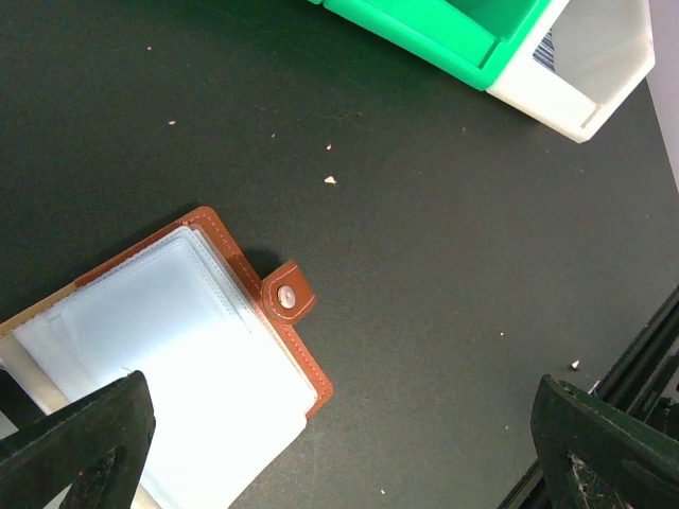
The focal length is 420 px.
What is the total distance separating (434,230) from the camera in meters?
0.255

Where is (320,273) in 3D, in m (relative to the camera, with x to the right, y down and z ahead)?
(-0.010, 0.008, 0.206)

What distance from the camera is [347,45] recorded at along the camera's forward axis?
23.4 centimetres

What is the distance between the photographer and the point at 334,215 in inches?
8.46

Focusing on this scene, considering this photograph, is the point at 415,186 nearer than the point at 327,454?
No

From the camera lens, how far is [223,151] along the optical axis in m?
0.185

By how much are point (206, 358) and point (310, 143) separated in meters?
0.116

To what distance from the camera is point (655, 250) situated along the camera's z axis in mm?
444

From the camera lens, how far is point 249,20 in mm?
201

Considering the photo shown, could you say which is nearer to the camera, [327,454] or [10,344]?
[10,344]

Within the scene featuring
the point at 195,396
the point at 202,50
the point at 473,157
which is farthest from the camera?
the point at 473,157

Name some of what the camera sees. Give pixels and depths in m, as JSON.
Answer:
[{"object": "white bin", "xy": [594, 74], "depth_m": 0.302}]

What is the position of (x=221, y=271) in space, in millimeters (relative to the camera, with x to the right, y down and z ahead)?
(-48, 6, 168)

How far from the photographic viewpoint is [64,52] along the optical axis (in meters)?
0.155

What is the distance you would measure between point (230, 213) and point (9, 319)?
3.44 inches

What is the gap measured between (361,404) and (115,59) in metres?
0.189

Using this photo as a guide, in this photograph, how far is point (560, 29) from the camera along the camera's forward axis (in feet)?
1.094

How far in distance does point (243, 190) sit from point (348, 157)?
0.212ft
